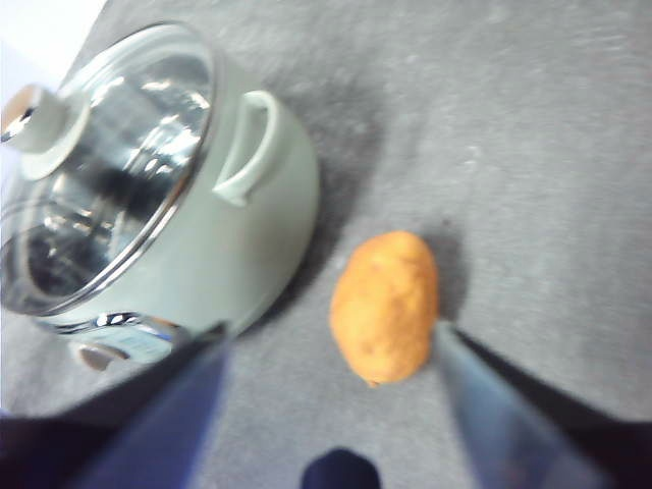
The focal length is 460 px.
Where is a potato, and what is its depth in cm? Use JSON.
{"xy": [387, 304], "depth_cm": 26.5}
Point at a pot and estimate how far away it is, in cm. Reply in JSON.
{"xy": [205, 234], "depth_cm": 28.3}
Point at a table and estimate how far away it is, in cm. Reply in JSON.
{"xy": [530, 153], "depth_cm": 31.3}
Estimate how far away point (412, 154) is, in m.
0.365
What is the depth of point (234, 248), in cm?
30.1
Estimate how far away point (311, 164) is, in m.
0.367
